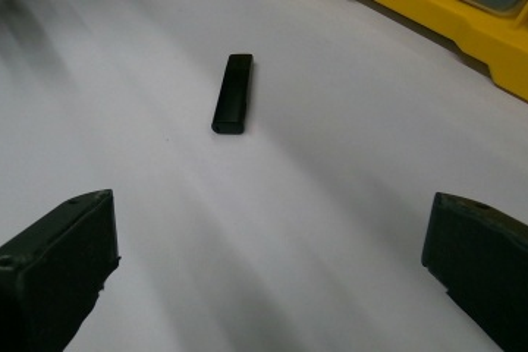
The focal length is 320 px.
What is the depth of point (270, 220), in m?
0.154
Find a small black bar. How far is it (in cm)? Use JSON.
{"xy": [228, 123], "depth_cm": 17.9}
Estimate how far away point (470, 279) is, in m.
0.075
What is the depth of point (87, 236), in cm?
7.2
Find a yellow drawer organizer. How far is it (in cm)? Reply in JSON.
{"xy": [497, 28], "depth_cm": 17.0}
